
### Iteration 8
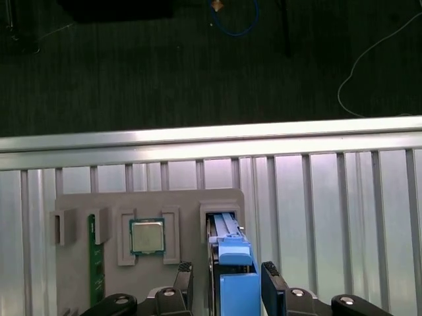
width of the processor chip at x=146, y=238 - 1.4 inches

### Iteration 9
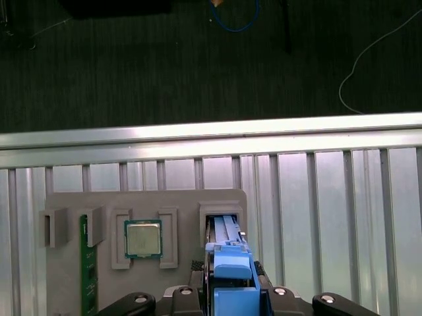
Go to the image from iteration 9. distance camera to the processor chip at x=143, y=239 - 9.9 inches
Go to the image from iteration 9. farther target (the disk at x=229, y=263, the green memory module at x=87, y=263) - the green memory module
